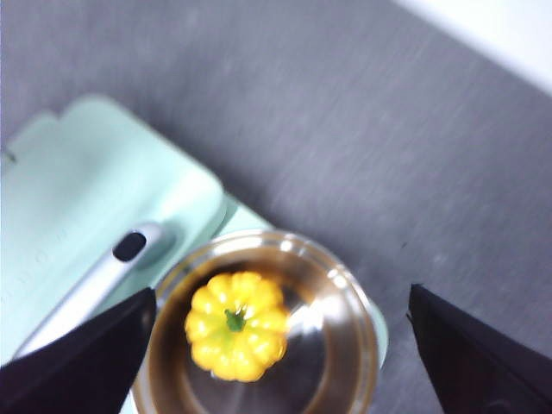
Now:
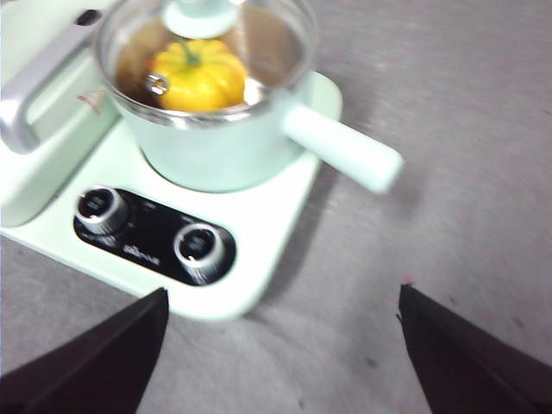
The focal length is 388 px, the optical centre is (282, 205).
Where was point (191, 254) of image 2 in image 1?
out of view
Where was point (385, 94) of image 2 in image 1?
hidden
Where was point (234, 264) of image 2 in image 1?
out of view
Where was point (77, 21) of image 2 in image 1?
[116, 252]
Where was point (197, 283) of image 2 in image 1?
out of view
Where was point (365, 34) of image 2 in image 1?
[431, 204]
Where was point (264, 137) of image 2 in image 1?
out of view
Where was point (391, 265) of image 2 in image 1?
out of view
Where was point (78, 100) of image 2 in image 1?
hidden
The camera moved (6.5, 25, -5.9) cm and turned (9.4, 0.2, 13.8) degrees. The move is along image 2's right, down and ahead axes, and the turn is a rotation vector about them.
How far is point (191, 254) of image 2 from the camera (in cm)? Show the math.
Same point in image 1: out of view, so can't triangulate
Depth by eye ≈ 27.0 cm
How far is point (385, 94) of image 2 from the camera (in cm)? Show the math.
Same point in image 1: hidden, so can't triangulate
Depth by eye ≈ 44.5 cm
